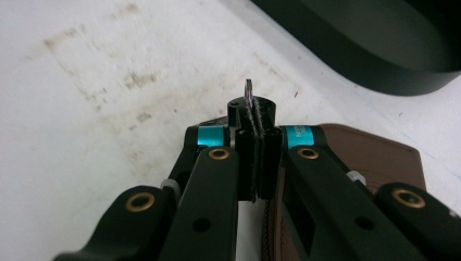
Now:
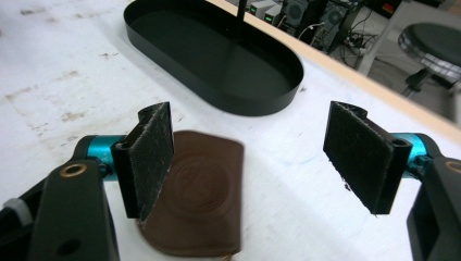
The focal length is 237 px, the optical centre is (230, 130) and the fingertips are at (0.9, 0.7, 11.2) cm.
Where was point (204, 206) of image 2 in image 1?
out of view
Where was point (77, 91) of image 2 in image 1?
[141, 39]
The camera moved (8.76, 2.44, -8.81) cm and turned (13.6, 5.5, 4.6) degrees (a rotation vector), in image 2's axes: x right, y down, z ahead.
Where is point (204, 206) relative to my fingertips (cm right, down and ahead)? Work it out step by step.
Same point in image 1: out of view, so can't triangulate
Estimated depth ≈ 18.0 cm
Right of the camera = (x − centre x) × depth ÷ focal length = (204 − 230) × 18.0 ÷ 237 = -2.0 cm
Down from the camera = (y − centre y) × depth ÷ focal length = (206 − 130) × 18.0 ÷ 237 = 5.8 cm
From the fingertips = (right, down, depth) − fingertips = (-2.0, 5.8, 18.0) − (0.9, 0.7, 11.2) = (-2.9, 5.1, 6.8) cm
Between the fingers? no
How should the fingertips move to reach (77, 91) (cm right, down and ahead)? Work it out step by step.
Same point in image 1: (141, 39)
Lens distortion: small
Corrected for the turn = (141, 39) rotated by (-13.6, -5.5, -4.6) degrees = (115, 105)
Disparity in x = 115 − 77 = 38 px
Pixels from centre = 115 − 230 = -115 px
Depth = (focal length × move right − pixels from centre × move ahead) ÷ disparity = (237 × 8.76 − (-115) × (-8.81)) ÷ 38 = (2076.12 − 1013.15) ÷ 38 = 1062.97 ÷ 38 = 28.0 cm
Right of the camera = (x − centre x) × depth ÷ focal length = (77 − 230) × 28.0 ÷ 237 = -18.1 cm
Down from the camera = (y − centre y) × depth ÷ focal length = (91 − 130) × 28.0 ÷ 237 = -4.6 cm
From the fingertips = (right, down, depth) − fingertips = (-18.1, -4.6, 28.0) − (0.9, 0.7, 11.2) = (-19.0, -5.3, 16.8) cm
Between the fingers? no
